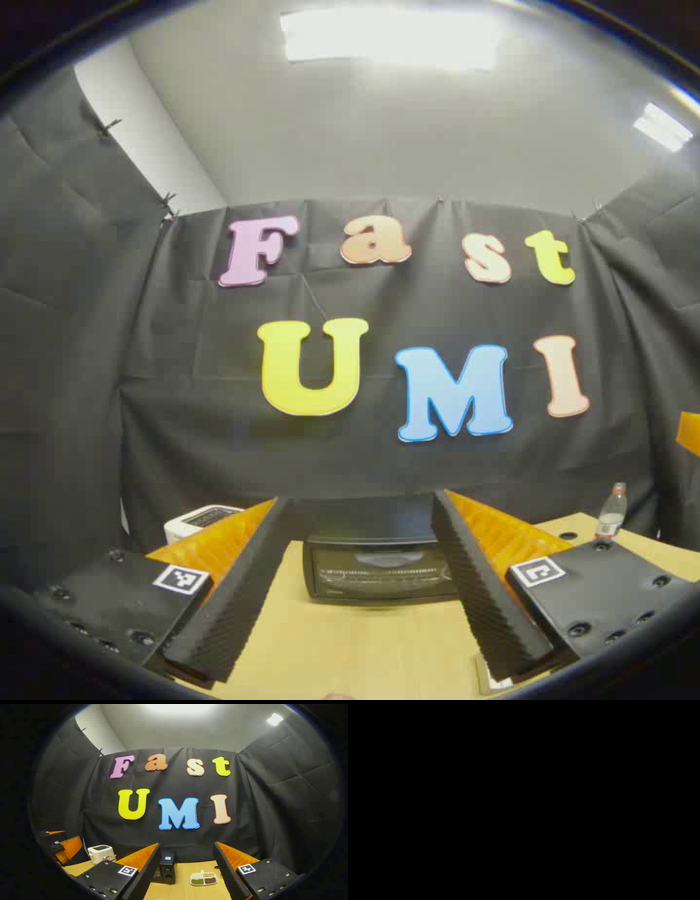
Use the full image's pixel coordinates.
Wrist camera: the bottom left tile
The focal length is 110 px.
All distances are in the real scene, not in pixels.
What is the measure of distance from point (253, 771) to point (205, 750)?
2.054 ft

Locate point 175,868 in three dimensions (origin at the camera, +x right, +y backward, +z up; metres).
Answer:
(-0.005, -0.438, -0.394)

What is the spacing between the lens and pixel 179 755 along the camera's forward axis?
103.3 centimetres

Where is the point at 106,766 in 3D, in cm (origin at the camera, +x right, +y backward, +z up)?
(-83.6, -99.8, 48.4)

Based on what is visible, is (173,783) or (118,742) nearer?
(173,783)

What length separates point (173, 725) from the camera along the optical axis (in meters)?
1.66

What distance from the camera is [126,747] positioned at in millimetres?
2314

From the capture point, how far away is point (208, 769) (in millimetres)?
960

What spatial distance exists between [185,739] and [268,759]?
1967mm

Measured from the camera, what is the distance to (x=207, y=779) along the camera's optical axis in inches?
36.11

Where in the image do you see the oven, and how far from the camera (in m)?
(165,870), 0.387 m

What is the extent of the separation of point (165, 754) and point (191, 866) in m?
1.22

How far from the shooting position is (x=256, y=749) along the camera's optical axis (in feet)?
2.43

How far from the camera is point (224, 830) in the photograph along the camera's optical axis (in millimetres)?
756

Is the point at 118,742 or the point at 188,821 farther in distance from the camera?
the point at 118,742

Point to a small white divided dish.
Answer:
(203, 878)

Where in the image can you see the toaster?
(100, 853)

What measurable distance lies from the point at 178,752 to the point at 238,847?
1249 mm

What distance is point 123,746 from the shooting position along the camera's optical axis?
7.437 feet

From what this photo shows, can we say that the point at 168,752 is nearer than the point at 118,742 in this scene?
Yes
